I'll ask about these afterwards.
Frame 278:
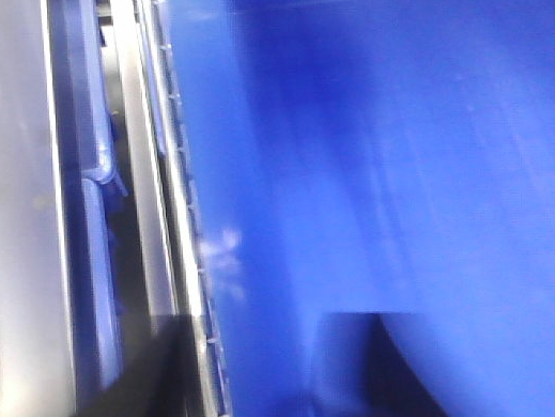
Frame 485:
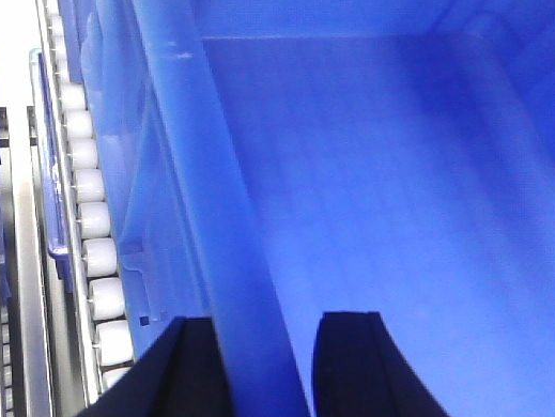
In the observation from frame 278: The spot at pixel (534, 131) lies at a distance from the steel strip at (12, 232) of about two hundred eighty-two millimetres.
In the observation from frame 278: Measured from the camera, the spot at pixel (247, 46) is three hundred thirty-six millimetres away.
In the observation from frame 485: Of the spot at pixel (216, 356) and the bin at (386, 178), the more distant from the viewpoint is the bin at (386, 178).
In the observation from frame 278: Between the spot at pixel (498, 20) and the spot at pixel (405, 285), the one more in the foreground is the spot at pixel (405, 285).
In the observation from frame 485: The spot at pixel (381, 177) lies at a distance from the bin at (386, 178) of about four millimetres.
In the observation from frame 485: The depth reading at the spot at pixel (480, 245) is three hundred thirty-six millimetres.
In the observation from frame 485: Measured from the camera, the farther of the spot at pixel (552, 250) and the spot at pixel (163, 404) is the spot at pixel (552, 250).
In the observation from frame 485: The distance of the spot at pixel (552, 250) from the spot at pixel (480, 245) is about fifty-seven millimetres.
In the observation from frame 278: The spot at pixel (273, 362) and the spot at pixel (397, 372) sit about thirty-two millimetres from each other.
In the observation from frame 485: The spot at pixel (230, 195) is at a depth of one hundred sixteen millimetres.
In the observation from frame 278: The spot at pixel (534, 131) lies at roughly three hundred nine millimetres from the camera.
